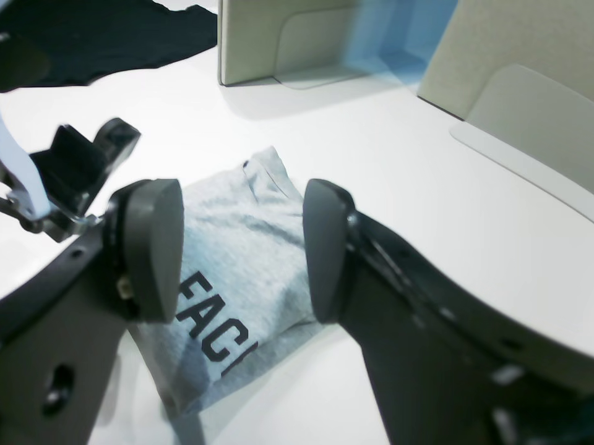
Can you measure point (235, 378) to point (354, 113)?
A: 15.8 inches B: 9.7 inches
A
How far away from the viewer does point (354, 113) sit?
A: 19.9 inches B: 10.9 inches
A
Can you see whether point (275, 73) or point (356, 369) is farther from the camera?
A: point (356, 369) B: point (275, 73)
B
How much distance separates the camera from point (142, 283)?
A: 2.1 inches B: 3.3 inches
B
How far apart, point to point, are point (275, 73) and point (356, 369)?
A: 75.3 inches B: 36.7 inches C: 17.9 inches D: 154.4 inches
C
